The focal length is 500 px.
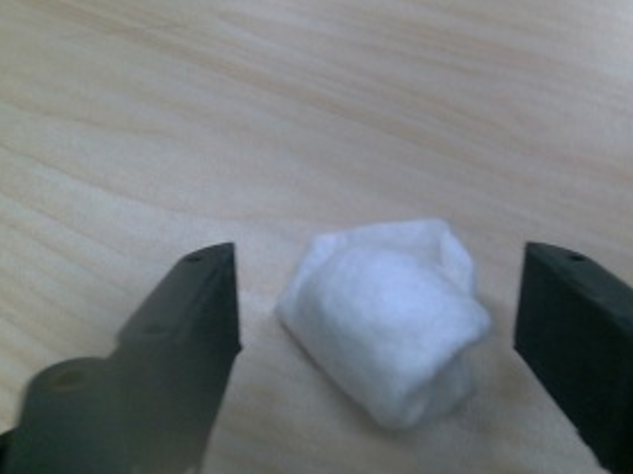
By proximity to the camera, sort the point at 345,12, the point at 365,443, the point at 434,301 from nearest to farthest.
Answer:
the point at 434,301 < the point at 365,443 < the point at 345,12

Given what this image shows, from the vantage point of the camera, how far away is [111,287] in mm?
130

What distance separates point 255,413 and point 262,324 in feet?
0.07

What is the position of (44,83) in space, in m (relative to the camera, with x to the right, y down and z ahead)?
(-0.084, -0.048, 0.158)

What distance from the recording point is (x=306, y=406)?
11.5 cm

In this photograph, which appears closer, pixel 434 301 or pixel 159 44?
pixel 434 301

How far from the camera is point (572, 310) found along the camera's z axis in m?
0.07

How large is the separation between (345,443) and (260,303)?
3.9 cm

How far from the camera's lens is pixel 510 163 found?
133 mm

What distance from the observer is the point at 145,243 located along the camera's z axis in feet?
0.44

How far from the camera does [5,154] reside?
0.488 ft

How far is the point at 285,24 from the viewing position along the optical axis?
16.0 centimetres

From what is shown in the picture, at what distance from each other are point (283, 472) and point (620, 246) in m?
0.10

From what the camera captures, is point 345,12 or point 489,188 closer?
point 489,188

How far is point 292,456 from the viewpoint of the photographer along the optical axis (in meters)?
0.11

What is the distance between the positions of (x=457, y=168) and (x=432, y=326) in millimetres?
61

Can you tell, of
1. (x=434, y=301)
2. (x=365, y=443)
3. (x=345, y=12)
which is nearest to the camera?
(x=434, y=301)

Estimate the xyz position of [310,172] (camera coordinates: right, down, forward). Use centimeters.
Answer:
(-0.1, -1.8, 13.8)

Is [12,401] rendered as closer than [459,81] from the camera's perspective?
Yes

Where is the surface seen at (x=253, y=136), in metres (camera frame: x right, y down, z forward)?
(-0.018, -0.029, 0.144)

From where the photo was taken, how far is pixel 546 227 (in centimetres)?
12.6

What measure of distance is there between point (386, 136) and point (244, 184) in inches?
1.65

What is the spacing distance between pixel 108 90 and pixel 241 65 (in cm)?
4.1
